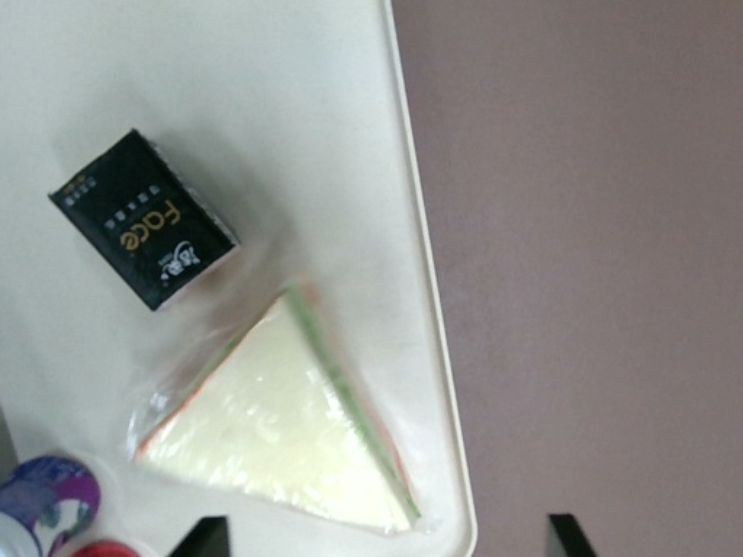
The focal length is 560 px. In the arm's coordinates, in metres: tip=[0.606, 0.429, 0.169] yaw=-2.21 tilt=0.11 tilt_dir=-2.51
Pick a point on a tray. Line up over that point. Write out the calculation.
Tray: pixel (266, 86)
Going straight down, the gripper lands at: (382, 376)
Error right in the picture ~ -0.055 m
Error up in the picture ~ 0.159 m
Picture right, in the arm's axes = (cos(yaw), sin(yaw)) = (cos(-2.21), sin(-2.21)) = (-0.597, -0.803)
Picture up, in the arm's axes = (-sin(yaw), cos(yaw)) = (0.803, -0.597)
Move = error right * picture right + error up * picture up = -0.055 * (-0.597, -0.803) + 0.159 * (0.803, -0.597) = (0.161, -0.051) m
Target = tip + move = (0.606, 0.429) + (0.161, -0.051) = (0.767, 0.378) m
Length of the move = sqrt(0.161**2 + (-0.051)**2) = 0.169 m
Already lined up (within 0.02 m)? 0.169 >= 0.02, so no
